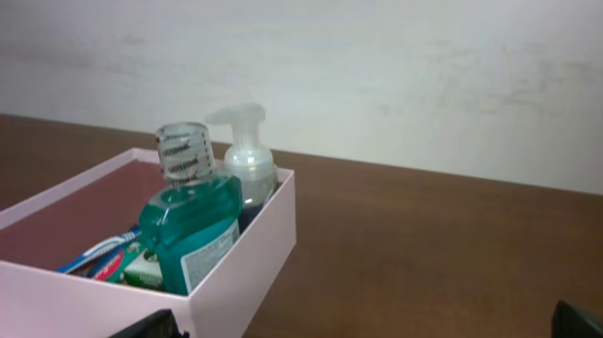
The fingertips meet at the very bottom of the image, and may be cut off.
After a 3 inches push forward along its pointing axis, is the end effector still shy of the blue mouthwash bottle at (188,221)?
yes

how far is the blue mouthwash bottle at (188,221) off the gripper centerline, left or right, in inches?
left 4

